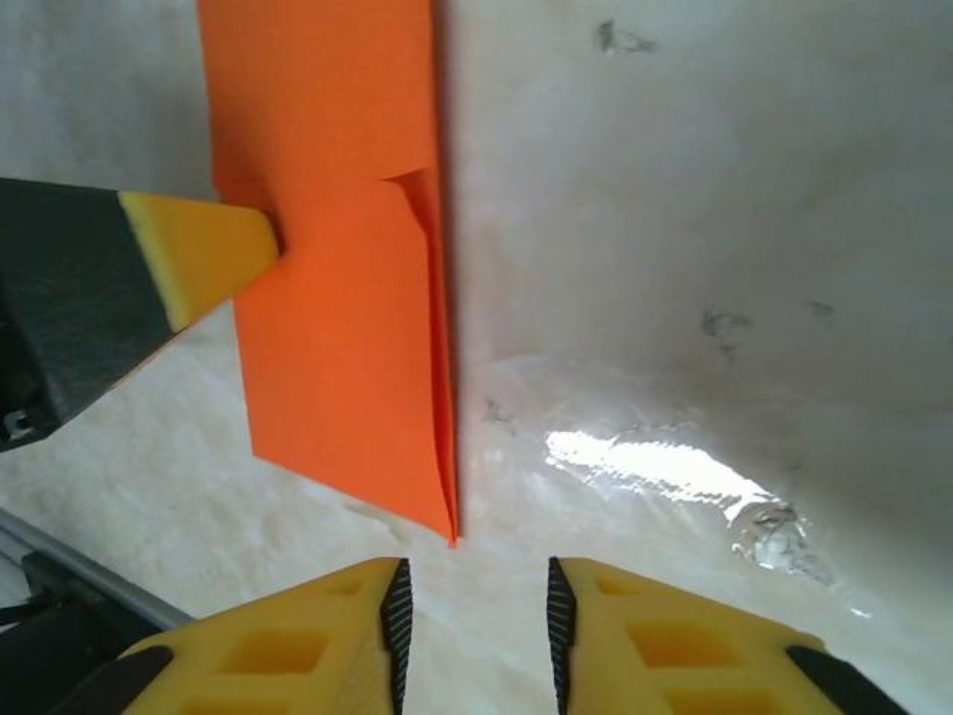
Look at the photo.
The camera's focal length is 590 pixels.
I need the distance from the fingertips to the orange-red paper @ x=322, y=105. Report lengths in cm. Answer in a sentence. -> The Euclidean distance from the gripper fingertips to the orange-red paper is 12.3 cm.
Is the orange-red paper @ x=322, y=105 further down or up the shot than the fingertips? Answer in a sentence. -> The orange-red paper @ x=322, y=105 is further up in the shot.
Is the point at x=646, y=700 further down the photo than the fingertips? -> Yes.
